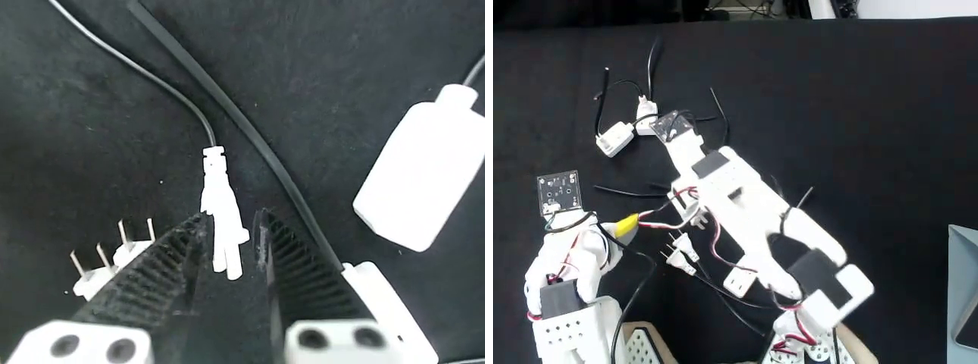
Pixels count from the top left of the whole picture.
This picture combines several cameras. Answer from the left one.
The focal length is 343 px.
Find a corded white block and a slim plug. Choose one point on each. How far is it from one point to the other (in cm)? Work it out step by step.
Corded white block: at (421, 183), depth ≈ 11.7 cm
Slim plug: at (221, 200), depth ≈ 12.6 cm
Offset across the image ≈ 6.8 cm
Depth offset = 12.6 - 11.7 = 0.9 cm
Distance = √(offset across the image² + depth offset²) = √(6.8² + 0.9²) = 6.9 cm
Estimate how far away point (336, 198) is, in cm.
14.5
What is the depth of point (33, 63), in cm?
13.6
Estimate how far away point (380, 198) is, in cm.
12.3
